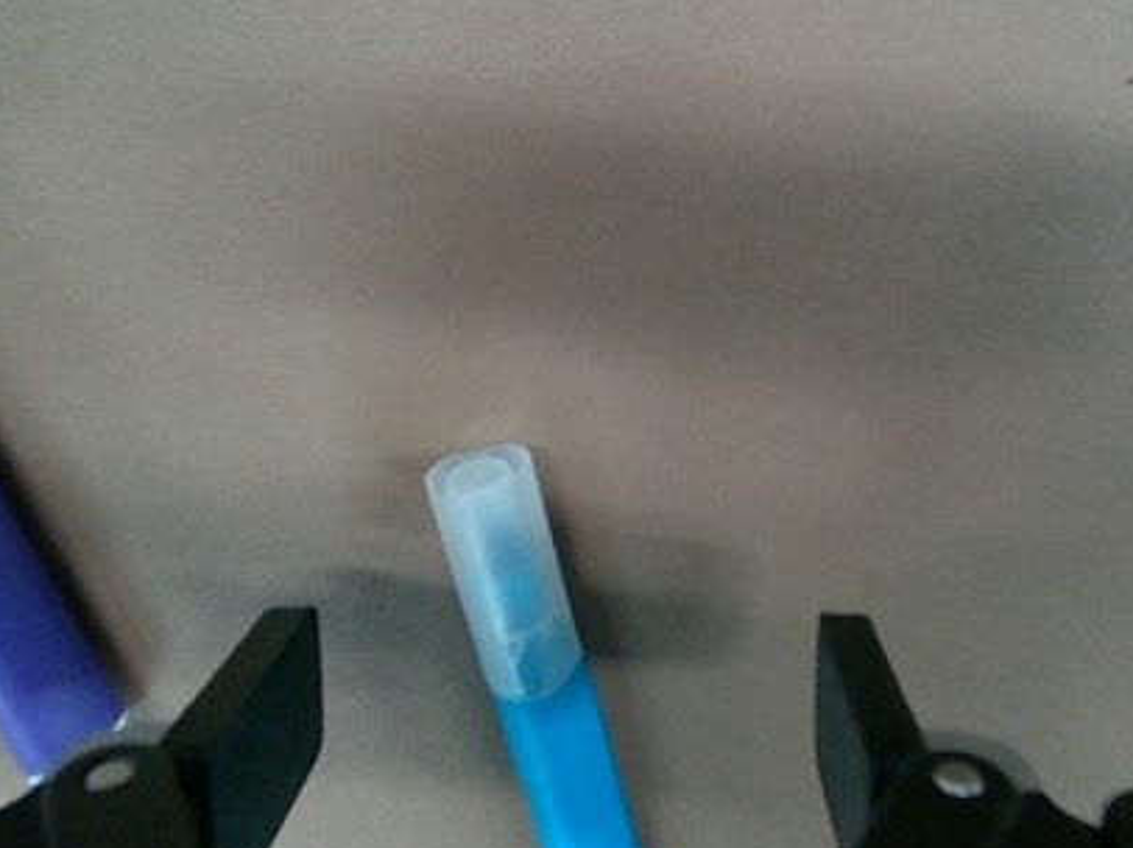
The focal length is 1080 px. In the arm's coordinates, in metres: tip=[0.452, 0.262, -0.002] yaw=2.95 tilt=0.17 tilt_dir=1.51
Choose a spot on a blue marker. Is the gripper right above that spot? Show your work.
Blue marker: at (484, 492)
Where the gripper would land: (577, 659)
Gap right in the picture ≈ -0.012 m
Gap up in the picture ≈ 0.030 m
Picture right, in the arm's axes = (cos(yaw), sin(yaw)) = (cos(2.95), sin(2.95)) = (-0.982, 0.190)
Picture up, in the arm's axes = (-sin(yaw), cos(yaw)) = (-0.190, -0.982)
Move = gap right × picture right + gap up × picture up = -0.012 × (-0.982, 0.190) + 0.030 × (-0.190, -0.982) = (0.006, -0.032) m
Goal = tip + move = (0.452, 0.262) + (0.006, -0.032) = (0.458, 0.230) m
Distance to move = √(0.006² + (-0.032)²) = 0.033 m
Lined up (within 0.02 m)? 0.033 ≥ 0.02, so no
